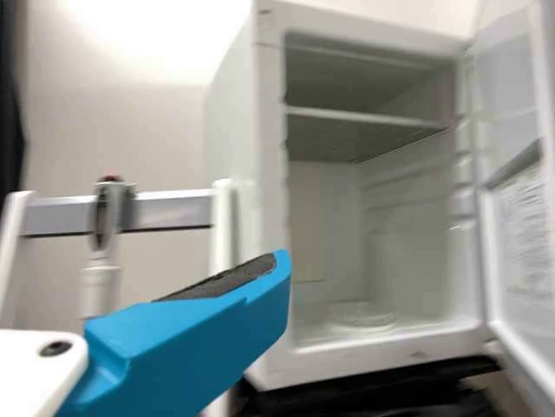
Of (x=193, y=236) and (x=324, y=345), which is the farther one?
(x=193, y=236)

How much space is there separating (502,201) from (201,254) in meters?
0.681

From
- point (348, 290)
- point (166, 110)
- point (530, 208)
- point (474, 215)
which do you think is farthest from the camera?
point (166, 110)

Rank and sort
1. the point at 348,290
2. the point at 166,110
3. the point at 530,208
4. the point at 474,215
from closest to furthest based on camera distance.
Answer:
1. the point at 530,208
2. the point at 474,215
3. the point at 348,290
4. the point at 166,110

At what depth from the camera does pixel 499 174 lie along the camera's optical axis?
44.2 cm

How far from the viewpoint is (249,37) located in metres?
0.430

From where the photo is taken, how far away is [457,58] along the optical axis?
515 mm

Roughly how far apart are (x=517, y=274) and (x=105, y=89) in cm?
87.0

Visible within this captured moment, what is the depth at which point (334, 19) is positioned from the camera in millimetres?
455

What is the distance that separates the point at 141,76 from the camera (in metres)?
0.895

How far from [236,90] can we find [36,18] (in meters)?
0.723

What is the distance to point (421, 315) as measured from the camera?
57.5 cm

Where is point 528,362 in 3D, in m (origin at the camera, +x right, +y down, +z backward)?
(0.227, 0.139, -0.353)

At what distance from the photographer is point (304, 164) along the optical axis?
729mm

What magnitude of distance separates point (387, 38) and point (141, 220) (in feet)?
1.206

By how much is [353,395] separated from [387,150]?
0.396 metres

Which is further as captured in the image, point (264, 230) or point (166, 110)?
point (166, 110)

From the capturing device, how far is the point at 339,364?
1.402 feet

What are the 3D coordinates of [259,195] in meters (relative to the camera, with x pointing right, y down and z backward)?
(-0.018, -0.013, -0.398)

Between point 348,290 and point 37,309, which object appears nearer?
point 348,290

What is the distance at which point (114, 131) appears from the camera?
885 millimetres

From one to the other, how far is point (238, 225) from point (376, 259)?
344 mm

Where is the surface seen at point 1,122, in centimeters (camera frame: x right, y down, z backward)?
(-50.2, -15.6, -71.3)
